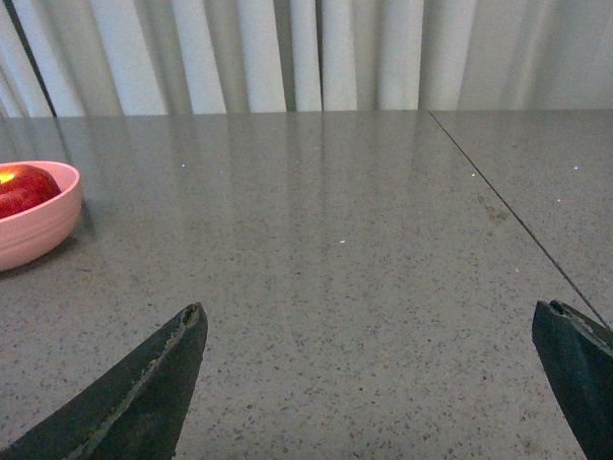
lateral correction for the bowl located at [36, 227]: Left.
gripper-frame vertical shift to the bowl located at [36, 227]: 3.3 inches down.
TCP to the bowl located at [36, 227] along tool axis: 7.0 inches.
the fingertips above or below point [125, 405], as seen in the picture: Above.
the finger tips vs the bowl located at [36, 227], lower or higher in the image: Lower.
